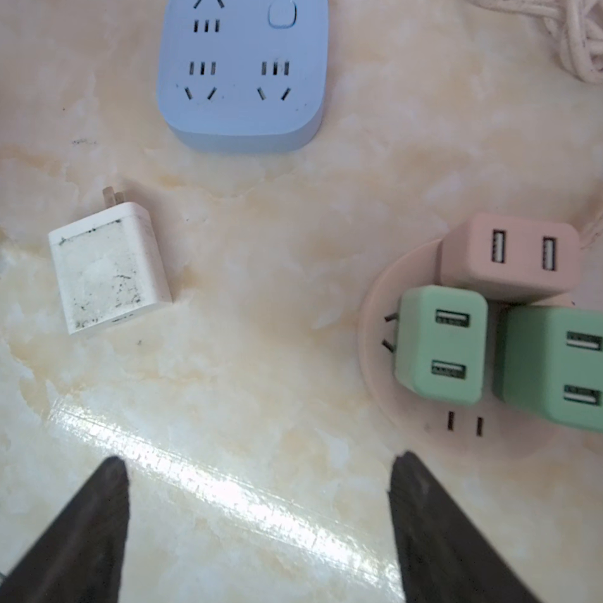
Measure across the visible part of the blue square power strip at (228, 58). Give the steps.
Real size ≈ 9.7 cm
Endpoints: (160, 55), (326, 64)
Size in the image = √((326 - 160)² + (64 - 55)²) = 166 px
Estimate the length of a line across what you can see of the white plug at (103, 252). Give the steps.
Real size ≈ 5.7 cm
Endpoints: (93, 214), (121, 321)
Size in the image = √((121 - 93)² + (321 - 214)²) = 111 px
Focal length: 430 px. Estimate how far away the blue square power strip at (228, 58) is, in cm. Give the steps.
Distance from the camera = focal length × real size / size in the image = 430 × 9.7 / 166 = 25.1 cm
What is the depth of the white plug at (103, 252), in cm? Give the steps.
Distance from the camera = focal length × real size / size in the image = 430 × 5.7 / 111 = 22.1 cm
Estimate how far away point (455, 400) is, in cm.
16.0
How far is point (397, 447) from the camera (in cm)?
22.6
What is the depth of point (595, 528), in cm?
20.8
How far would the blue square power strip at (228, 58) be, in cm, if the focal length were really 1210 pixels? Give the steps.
Distance from the camera = focal length × real size / size in the image = 1210 × 9.7 / 166 = 70.7 cm
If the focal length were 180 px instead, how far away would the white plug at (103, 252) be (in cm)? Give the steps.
Distance from the camera = focal length × real size / size in the image = 180 × 5.7 / 111 = 9.2 cm
